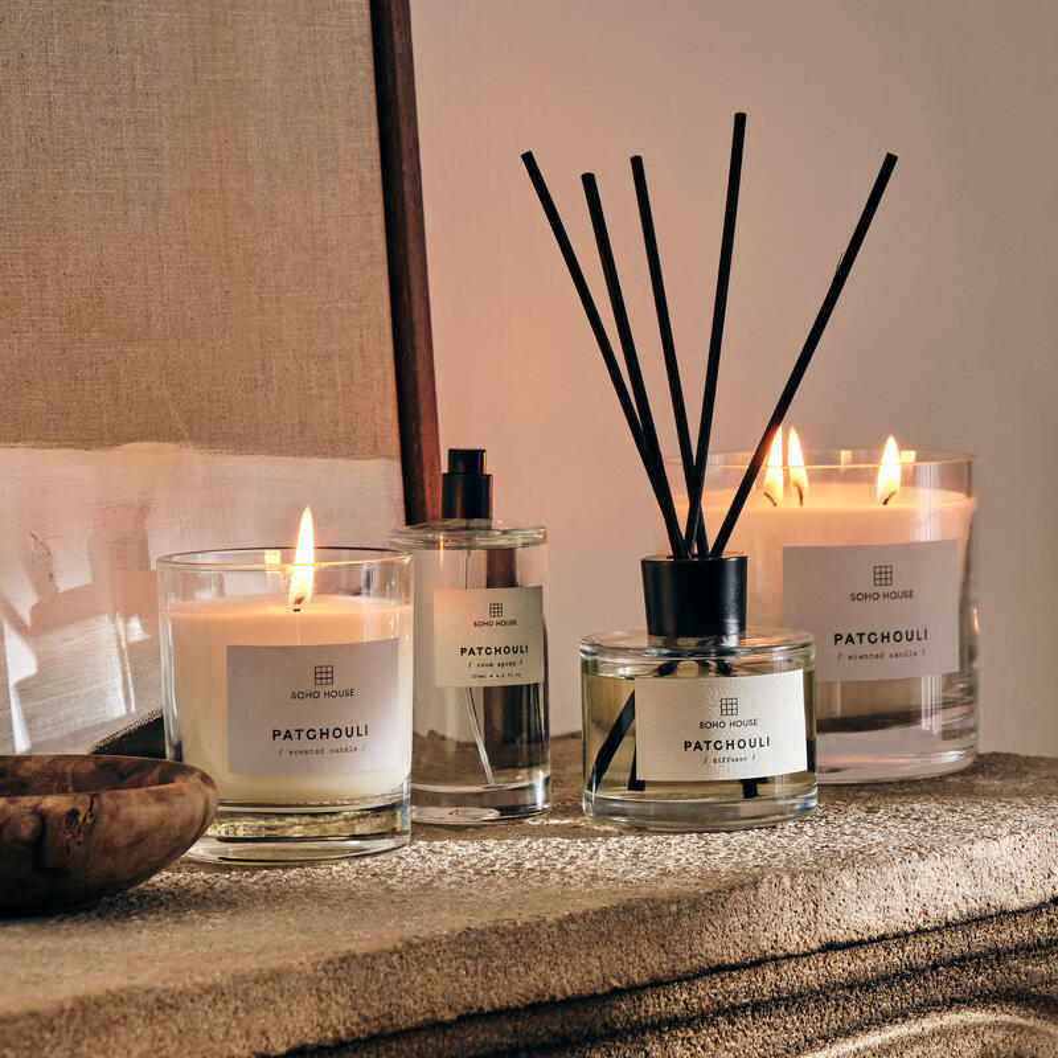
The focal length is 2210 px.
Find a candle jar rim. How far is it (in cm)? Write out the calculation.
Position in the image: (835, 459)
Edge pixels: (665, 462), (975, 456)
Apparent size = sqrt((975 - 665)**2 + (462 - 456)**2) = 310 px
Actual size ~ 13.4 cm
Depth = focal length * actual size / apparent size = 2210 * 13.4 / 310 = 95.5 cm
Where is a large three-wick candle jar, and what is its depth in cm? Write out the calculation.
Position in the image: (869, 597)
Edge pixels: (792, 438), (935, 774)
Apparent size = sqrt((935 - 792)**2 + (774 - 438)**2) = 365 px
Actual size ~ 14.9 cm
Depth = focal length * actual size / apparent size = 2210 * 14.9 / 365 = 90.2 cm
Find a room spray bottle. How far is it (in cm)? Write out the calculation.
Position in the image: (479, 657)
Edge pixels: (471, 448), (482, 821)
Apparent size = sqrt((482 - 471)**2 + (821 - 448)**2) = 373 px
Actual size ~ 14.5 cm
Depth = focal length * actual size / apparent size = 2210 * 14.5 / 373 = 85.9 cm
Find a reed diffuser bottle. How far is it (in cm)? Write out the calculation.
Position in the image: (697, 643)
Edge pixels: (702, 828), (739, 114)
Apparent size = sqrt((739 - 702)**2 + (828 - 114)**2) = 715 px
Actual size ~ 27.0 cm
Depth = focal length * actual size / apparent size = 2210 * 27.0 / 715 = 83.5 cm
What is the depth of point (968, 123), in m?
1.207
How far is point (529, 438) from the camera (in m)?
1.075
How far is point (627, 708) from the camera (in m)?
0.833
